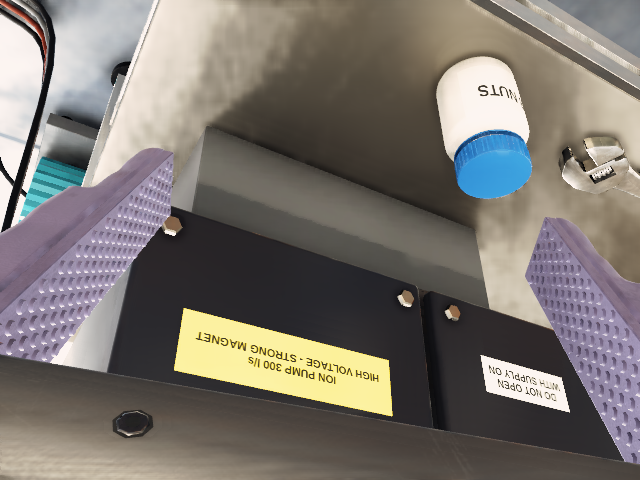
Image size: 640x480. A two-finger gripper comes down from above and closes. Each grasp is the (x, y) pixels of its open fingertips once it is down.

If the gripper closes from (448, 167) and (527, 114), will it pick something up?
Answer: Yes

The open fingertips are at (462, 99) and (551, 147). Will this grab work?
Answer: Yes

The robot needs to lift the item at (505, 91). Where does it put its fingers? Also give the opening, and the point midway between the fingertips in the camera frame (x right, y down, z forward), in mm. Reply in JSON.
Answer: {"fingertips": [[433, 154], [542, 126]], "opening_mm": 78, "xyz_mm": [120, -72, 426]}

